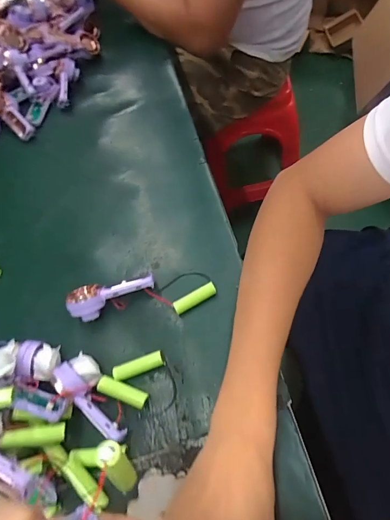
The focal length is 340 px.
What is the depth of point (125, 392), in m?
0.329
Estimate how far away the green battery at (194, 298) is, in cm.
38.2
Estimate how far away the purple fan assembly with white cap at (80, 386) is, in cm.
31.7
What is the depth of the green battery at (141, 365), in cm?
34.9
